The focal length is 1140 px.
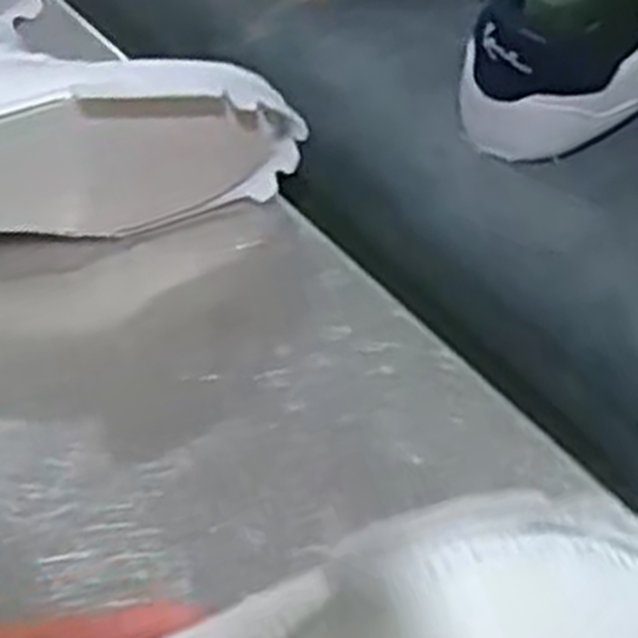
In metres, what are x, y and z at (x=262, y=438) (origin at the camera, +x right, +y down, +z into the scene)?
(-0.025, 0.051, 0.498)

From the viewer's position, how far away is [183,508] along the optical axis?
1.586 feet

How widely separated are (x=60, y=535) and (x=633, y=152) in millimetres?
351

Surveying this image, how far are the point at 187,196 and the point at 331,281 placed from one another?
0.08m

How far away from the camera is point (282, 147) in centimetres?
52.4

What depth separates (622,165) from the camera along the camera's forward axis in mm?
609

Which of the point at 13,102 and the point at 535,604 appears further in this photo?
the point at 13,102

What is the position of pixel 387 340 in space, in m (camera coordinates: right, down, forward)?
(0.030, 0.009, 0.518)

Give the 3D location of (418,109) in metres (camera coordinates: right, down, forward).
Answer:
(0.055, -0.117, 0.636)

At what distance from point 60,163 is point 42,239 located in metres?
0.05

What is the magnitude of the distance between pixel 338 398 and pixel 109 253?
5.37 inches

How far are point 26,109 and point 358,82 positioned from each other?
0.25 meters

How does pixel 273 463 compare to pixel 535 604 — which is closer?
pixel 535 604

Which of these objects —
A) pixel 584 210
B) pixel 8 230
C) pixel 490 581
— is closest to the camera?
pixel 490 581

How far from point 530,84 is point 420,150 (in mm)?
83

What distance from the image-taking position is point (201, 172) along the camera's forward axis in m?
0.52

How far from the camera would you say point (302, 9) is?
66.9cm

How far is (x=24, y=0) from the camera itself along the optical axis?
59.5 cm

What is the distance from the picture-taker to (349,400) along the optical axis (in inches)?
19.86

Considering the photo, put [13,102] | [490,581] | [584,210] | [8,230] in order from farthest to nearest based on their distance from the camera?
[584,210], [8,230], [13,102], [490,581]

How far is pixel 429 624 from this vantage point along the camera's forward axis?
313 mm

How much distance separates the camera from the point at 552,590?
32.2 centimetres
